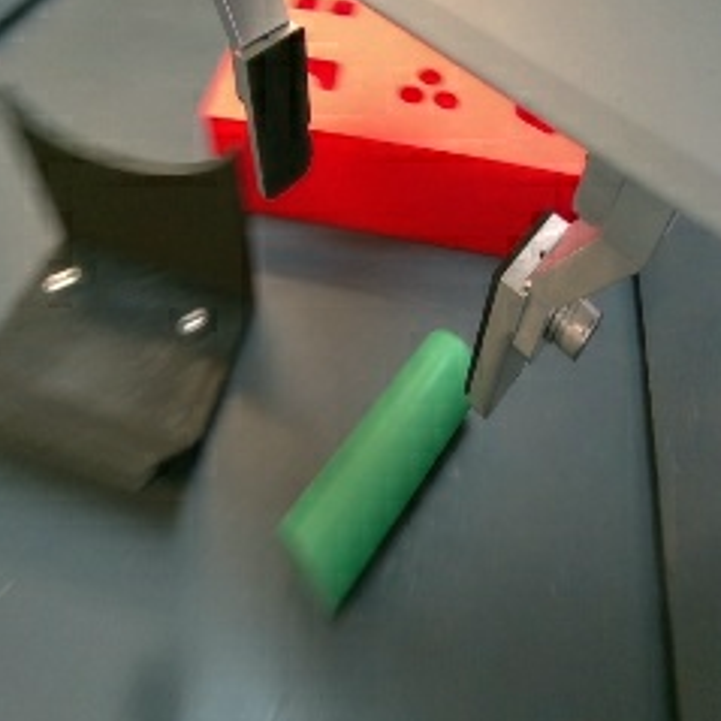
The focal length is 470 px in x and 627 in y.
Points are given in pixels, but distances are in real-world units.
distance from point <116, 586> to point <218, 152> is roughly 0.178 m
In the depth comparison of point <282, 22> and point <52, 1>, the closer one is point <282, 22>.
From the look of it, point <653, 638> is 0.191 m from the camera.
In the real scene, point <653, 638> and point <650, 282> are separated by 0.147 m, point to point.
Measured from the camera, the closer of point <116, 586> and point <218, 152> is point <116, 586>.
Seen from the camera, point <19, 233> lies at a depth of 0.274 m.
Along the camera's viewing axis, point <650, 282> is 0.266 m out.
